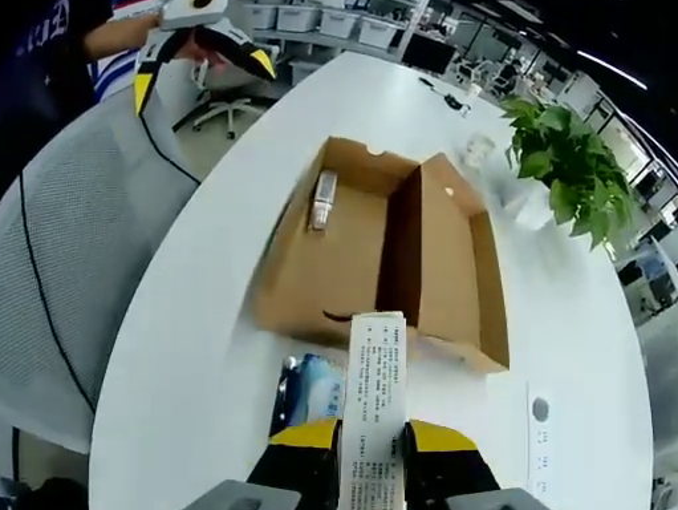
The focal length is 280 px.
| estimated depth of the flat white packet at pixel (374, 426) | 10 centimetres |
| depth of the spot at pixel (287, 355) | 29 centimetres |
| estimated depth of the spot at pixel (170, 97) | 151 centimetres |
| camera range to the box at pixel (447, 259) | 34 centimetres |
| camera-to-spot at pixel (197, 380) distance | 25 centimetres |
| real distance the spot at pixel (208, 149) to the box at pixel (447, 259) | 186 centimetres |
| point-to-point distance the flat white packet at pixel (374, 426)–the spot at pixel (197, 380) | 24 centimetres |
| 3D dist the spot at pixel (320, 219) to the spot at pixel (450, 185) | 23 centimetres |
